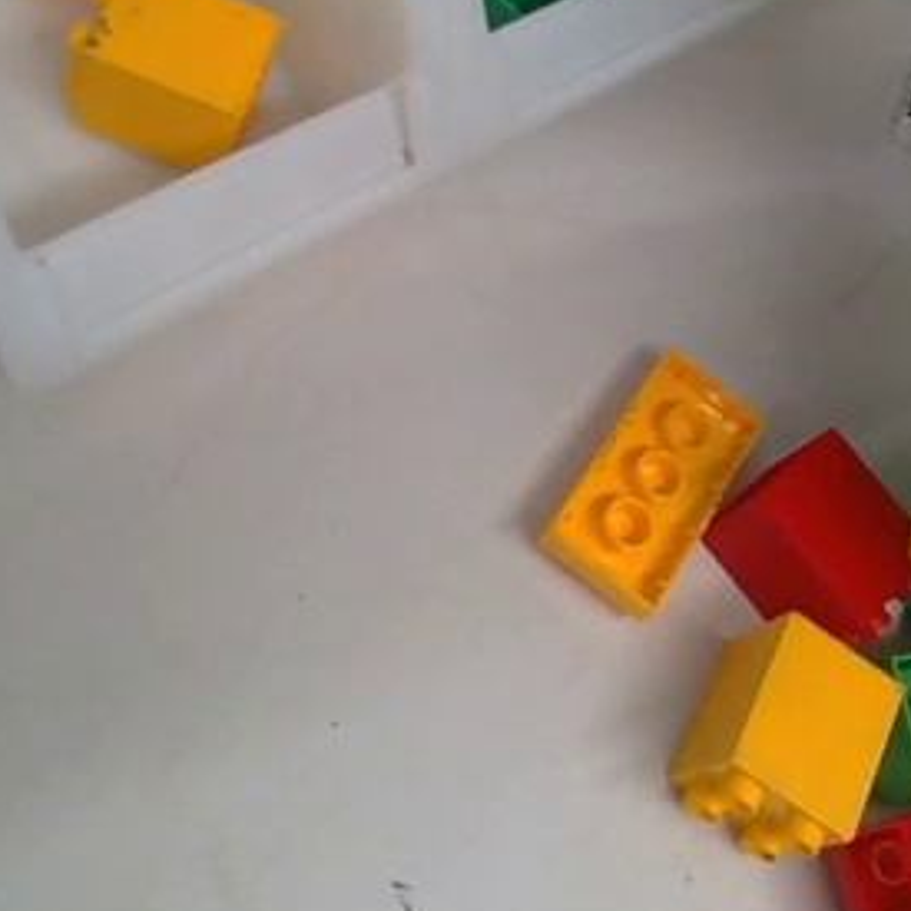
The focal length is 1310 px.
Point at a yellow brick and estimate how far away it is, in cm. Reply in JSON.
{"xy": [637, 511], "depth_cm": 31.5}
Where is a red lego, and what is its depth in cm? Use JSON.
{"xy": [816, 538], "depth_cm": 30.1}
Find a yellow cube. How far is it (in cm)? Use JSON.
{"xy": [167, 71], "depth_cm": 29.8}
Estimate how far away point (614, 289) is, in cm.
35.3
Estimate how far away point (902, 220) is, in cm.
40.3
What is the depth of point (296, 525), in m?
0.294
